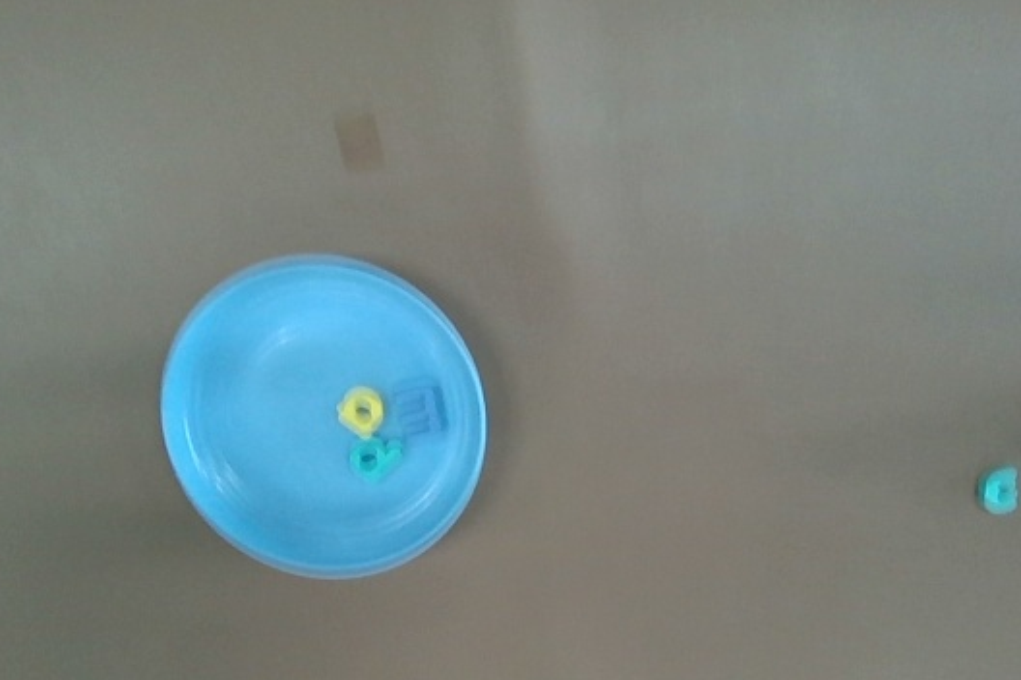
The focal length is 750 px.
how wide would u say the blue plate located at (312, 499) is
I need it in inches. 7.7in
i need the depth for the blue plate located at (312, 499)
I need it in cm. 48.8cm
